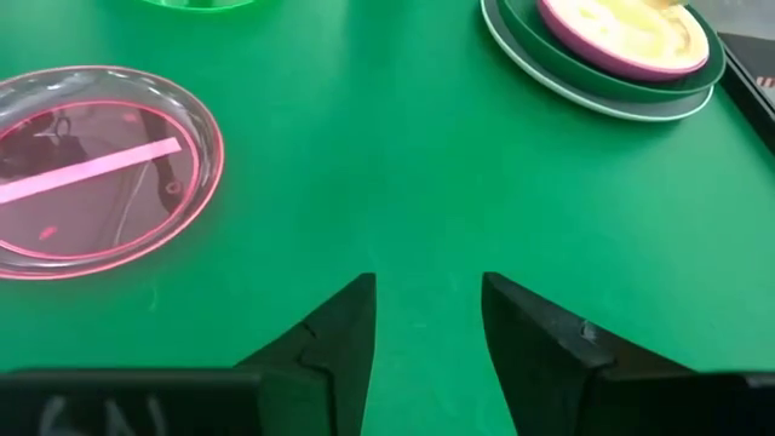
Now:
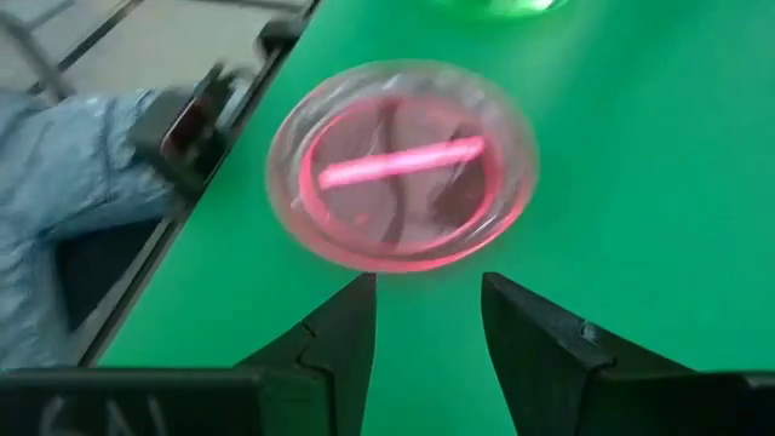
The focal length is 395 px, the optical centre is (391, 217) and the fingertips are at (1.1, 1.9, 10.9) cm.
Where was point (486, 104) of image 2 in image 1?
[165, 101]
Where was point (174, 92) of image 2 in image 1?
out of view
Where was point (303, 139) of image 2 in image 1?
out of view
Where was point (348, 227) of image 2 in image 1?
[33, 243]
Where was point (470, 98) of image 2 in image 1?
[149, 96]
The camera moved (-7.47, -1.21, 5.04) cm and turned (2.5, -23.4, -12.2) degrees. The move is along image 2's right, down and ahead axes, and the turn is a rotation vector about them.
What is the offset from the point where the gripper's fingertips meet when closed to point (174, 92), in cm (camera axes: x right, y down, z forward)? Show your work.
Same point in image 1: out of view, so can't triangulate
Depth by eye ≈ 22.9 cm
Right of the camera = (x - centre x) × depth / focal length = (174 - 391) × 22.9 / 395 = -12.6 cm
Down from the camera = (y - centre y) × depth / focal length = (92 - 217) × 22.9 / 395 = -7.2 cm
From the fingertips = (right, down, depth) - fingertips = (-12.6, -7.2, 22.9) - (1.1, 1.9, 10.9) = (-13.7, -9.1, 12.0) cm
Would closing now pinch that exact spot? no
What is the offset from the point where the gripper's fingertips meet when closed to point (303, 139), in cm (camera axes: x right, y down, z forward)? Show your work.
Same point in image 1: out of view, so can't triangulate
Depth by eye ≈ 26.3 cm
Right of the camera = (x - centre x) × depth / focal length = (303 - 391) × 26.3 / 395 = -5.9 cm
Down from the camera = (y - centre y) × depth / focal length = (139 - 217) × 26.3 / 395 = -5.2 cm
From the fingertips = (right, down, depth) - fingertips = (-5.9, -5.2, 26.3) - (1.1, 1.9, 10.9) = (-7.0, -7.1, 15.4) cm
Would closing now pinch that exact spot? no
